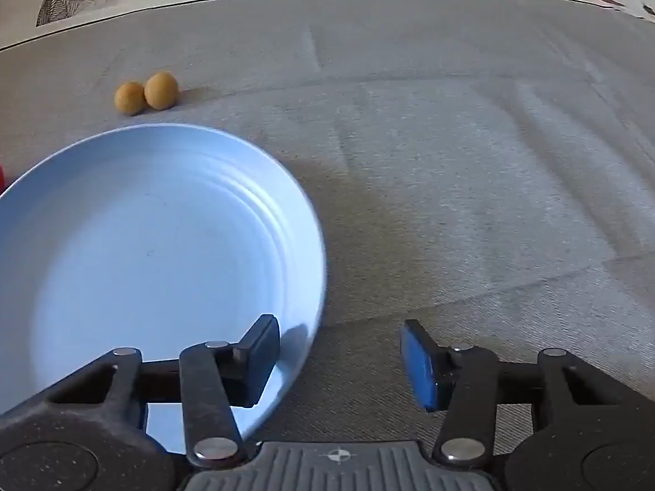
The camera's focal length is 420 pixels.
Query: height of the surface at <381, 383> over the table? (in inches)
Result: 0.0
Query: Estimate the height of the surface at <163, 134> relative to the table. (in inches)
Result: 0.9
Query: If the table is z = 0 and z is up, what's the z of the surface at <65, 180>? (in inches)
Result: 0.7
